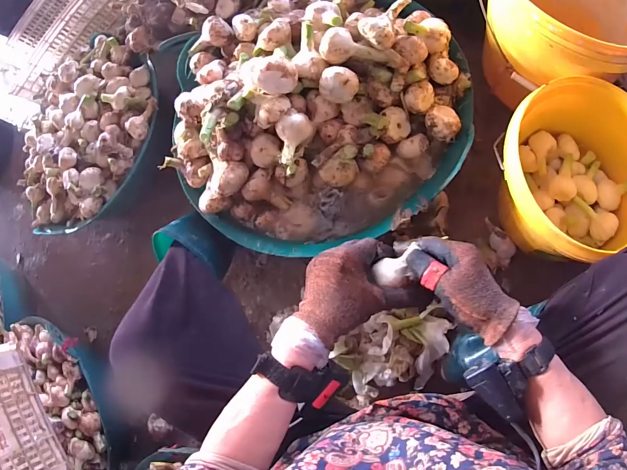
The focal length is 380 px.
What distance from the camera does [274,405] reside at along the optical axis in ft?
1.11

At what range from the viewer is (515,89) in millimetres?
552

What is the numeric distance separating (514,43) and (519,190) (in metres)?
0.25

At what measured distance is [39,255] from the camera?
105.7cm

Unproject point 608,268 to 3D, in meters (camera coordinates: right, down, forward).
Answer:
(0.339, 0.035, 0.342)

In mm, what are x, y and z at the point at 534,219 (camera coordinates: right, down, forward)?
(284, -22, 433)

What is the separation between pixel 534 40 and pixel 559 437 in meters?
0.49

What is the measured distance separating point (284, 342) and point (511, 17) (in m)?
0.52

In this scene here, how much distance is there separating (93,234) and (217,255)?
1.825ft

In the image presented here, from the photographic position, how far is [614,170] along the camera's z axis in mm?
504

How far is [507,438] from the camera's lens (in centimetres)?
35.1

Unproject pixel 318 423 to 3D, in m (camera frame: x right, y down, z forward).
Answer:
(0.004, 0.217, 0.403)

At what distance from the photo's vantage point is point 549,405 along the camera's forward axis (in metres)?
0.29

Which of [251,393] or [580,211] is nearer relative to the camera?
[251,393]

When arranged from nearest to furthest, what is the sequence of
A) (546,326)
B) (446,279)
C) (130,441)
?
1. (446,279)
2. (546,326)
3. (130,441)

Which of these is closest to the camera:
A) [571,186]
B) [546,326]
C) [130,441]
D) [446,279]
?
[446,279]

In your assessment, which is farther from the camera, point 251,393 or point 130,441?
point 130,441

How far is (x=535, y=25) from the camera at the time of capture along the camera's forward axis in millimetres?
382

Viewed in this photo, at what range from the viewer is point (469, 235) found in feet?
2.19

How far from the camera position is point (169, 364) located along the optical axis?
0.46 metres

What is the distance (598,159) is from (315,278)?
0.56 m

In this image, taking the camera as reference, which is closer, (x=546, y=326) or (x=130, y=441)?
(x=546, y=326)

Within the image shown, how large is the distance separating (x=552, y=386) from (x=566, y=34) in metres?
0.42
